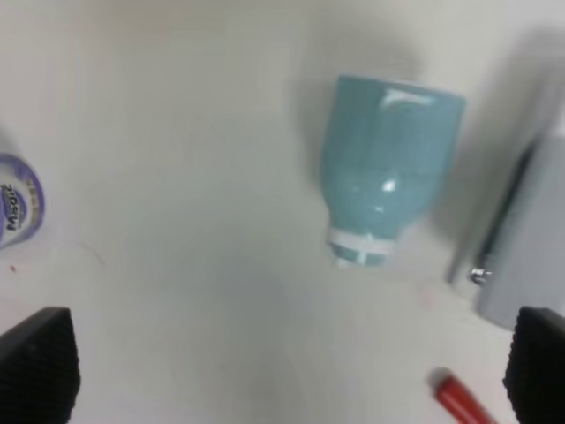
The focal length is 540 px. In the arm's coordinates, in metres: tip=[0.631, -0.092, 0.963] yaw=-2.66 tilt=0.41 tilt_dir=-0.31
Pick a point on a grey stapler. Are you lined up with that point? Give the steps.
Grey stapler: pixel (531, 246)
Going straight down, the gripper lands at: (364, 248)
Offset right in the image ≈ 0.069 m
Offset up in the image ≈ 0.005 m
Image right, in the arm's axes = (cos(yaw), sin(yaw)) = (cos(-2.66), sin(-2.66)) = (-0.886, -0.463)
Image up, in the arm's axes = (-sin(yaw), cos(yaw)) = (0.463, -0.886)
Move = offset right × image right + offset up × image up = 0.069 × (-0.886, -0.463) + 0.005 × (0.463, -0.886) = (-0.059, -0.036) m
New position = tip + move = (0.631, -0.092) + (-0.059, -0.036) = (0.572, -0.128) m
Length of the move = √((-0.059)² + (-0.036)²) = 0.069 m
Lined up (within 0.02 m)? 0.069 ≥ 0.02, so no
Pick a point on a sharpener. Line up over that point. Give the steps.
Sharpener: pixel (386, 163)
Going straight down, the gripper lands at: (364, 248)
Offset right in the image ≈ 0.009 m
Offset up in the image ≈ 0.039 m
Image right, in the arm's axes = (cos(yaw), sin(yaw)) = (cos(-2.66), sin(-2.66)) = (-0.886, -0.463)
Image up, in the arm's axes = (-sin(yaw), cos(yaw)) = (0.463, -0.886)
Move = offset right × image right + offset up × image up = 0.009 × (-0.886, -0.463) + 0.039 × (0.463, -0.886) = (0.010, -0.039) m
New position = tip + move = (0.631, -0.092) + (0.010, -0.039) = (0.641, -0.131) m
Length of the move = √(0.010² + (-0.039)²) = 0.040 m
Lined up to begin with (within 0.02 m)? 0.040 ≥ 0.02, so no
